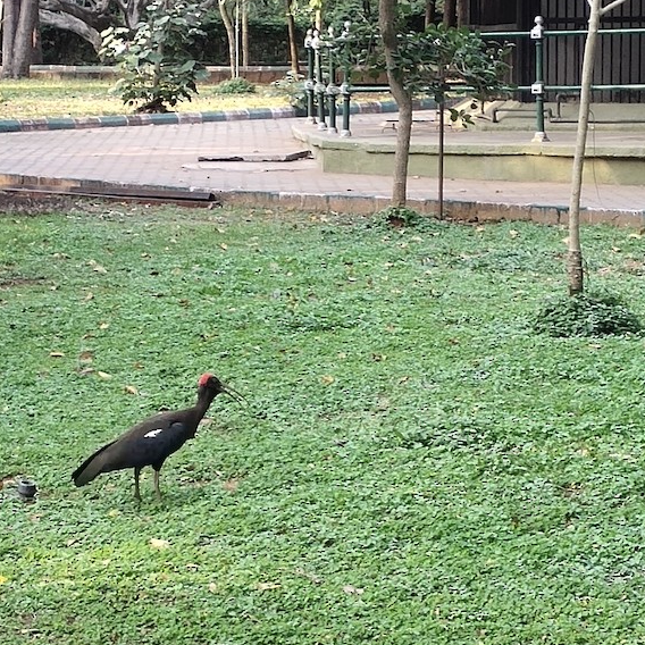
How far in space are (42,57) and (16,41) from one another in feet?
18.8

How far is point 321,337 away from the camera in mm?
8436

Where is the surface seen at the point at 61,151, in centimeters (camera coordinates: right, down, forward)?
(-325, -213, 2000)

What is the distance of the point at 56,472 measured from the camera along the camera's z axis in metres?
6.14

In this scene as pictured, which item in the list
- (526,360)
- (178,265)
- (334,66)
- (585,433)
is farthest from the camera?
(334,66)

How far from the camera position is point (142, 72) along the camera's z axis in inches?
1082

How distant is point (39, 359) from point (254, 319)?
135 cm

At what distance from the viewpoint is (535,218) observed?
12.8m

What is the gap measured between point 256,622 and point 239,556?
0.54 m

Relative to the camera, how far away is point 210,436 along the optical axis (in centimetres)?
662

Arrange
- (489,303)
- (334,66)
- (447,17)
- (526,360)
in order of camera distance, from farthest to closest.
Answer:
(447,17)
(334,66)
(489,303)
(526,360)

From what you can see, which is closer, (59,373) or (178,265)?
(59,373)

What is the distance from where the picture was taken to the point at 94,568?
5124mm

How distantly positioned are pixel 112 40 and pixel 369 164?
15644 mm

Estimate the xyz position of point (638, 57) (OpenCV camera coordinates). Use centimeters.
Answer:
(351, -294, 1782)

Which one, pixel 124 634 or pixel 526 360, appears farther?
pixel 526 360

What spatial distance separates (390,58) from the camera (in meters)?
11.9

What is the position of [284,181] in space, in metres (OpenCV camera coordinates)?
(-0.38, -1.40, 15.91)

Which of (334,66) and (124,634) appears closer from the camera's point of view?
(124,634)

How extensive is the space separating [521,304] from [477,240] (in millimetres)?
2584

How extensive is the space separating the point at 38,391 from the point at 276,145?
43.6 feet

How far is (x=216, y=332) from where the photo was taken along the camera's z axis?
860cm

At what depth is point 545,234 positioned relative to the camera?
12006 mm
